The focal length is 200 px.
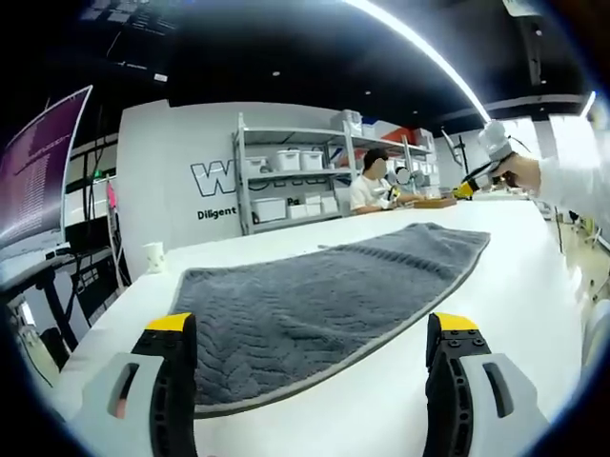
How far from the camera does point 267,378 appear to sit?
0.12m

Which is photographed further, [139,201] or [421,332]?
[139,201]

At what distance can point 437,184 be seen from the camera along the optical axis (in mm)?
4238

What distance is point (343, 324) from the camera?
0.19 m

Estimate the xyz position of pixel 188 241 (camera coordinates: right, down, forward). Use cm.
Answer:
(-159.5, 18.1, 232.4)

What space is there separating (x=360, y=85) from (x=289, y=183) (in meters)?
2.06

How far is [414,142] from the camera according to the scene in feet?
15.31

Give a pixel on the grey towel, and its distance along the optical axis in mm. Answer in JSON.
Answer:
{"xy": [315, 300], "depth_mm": 250}

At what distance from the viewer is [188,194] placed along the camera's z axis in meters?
2.30

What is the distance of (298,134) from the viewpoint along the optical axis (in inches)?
99.49

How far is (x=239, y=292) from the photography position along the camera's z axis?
0.29 metres

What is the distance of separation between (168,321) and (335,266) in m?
0.30

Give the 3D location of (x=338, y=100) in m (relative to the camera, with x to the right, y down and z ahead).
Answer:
(0.542, -2.281, 3.061)

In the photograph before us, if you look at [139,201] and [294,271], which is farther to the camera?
[139,201]

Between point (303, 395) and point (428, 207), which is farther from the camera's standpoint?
point (428, 207)

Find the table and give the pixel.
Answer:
(534, 276)

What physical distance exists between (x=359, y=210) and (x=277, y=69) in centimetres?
211.4

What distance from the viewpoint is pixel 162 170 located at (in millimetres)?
2054

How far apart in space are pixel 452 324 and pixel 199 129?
10.124 feet
